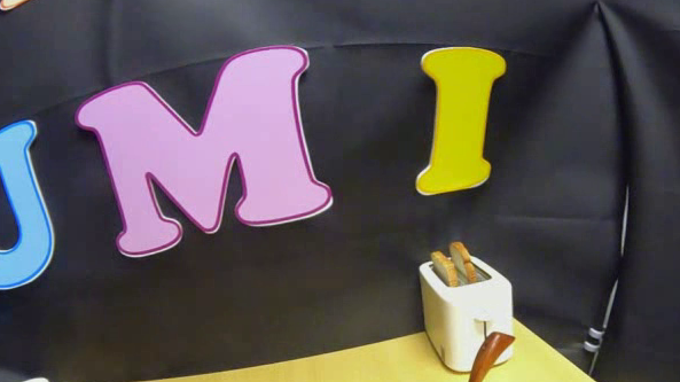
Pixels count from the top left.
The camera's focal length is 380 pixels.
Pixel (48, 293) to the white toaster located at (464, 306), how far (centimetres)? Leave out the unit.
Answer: 72.3
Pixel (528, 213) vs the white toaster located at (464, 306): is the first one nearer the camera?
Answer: No.
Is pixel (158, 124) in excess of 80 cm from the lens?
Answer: No.
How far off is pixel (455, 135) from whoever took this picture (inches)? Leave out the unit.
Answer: 24.2
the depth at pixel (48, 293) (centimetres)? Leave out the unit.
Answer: 49.5
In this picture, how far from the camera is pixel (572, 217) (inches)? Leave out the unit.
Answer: 25.1
